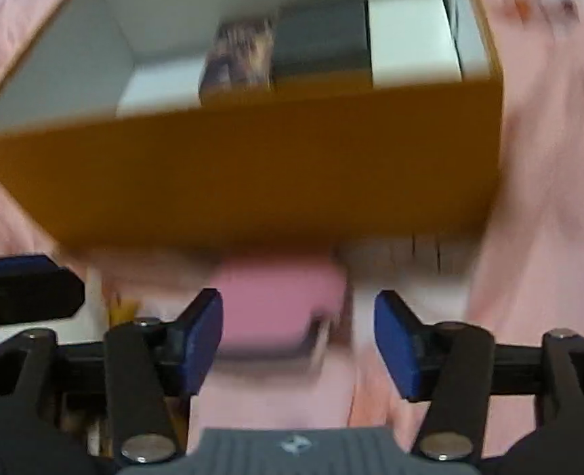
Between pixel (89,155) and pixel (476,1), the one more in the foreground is pixel (476,1).
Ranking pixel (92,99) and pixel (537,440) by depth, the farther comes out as pixel (92,99).
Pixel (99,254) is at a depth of 340 millimetres.
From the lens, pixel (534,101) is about 241 millimetres away.
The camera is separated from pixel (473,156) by 223 millimetres.
